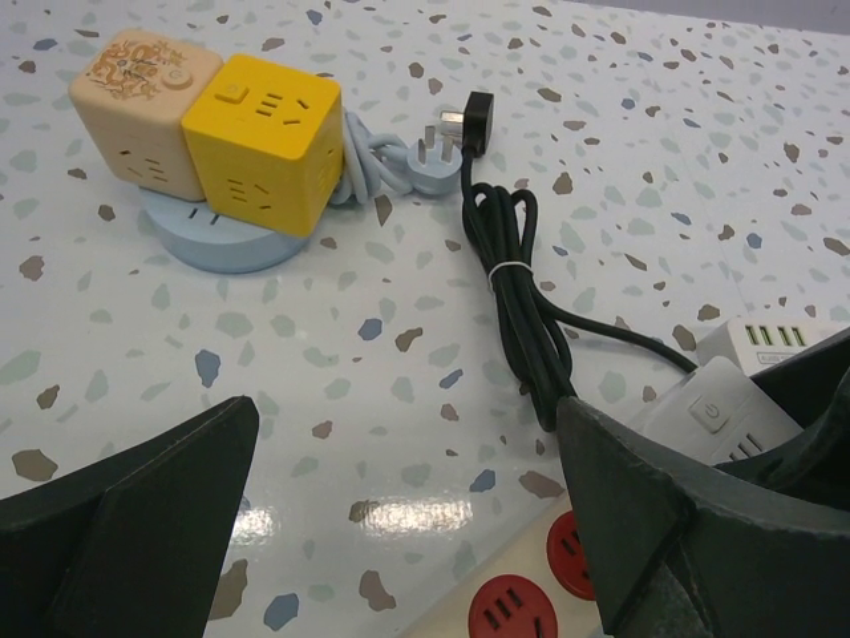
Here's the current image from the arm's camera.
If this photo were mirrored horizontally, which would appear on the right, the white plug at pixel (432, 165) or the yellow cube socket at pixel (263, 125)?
The yellow cube socket.
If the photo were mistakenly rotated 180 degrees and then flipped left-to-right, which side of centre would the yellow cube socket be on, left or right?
Left.
